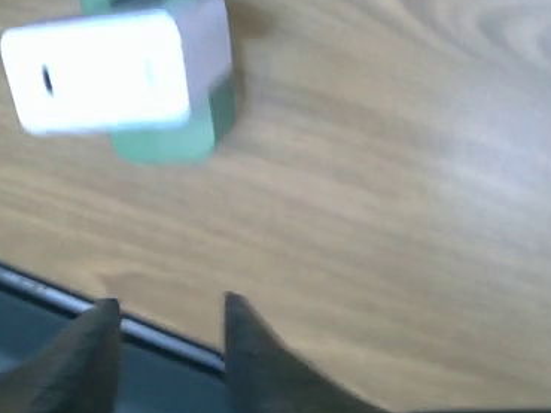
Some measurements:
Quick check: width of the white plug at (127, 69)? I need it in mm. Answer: ~32mm
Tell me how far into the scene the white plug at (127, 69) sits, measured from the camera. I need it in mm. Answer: ~162mm
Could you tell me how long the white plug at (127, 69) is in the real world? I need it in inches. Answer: ~2.8in
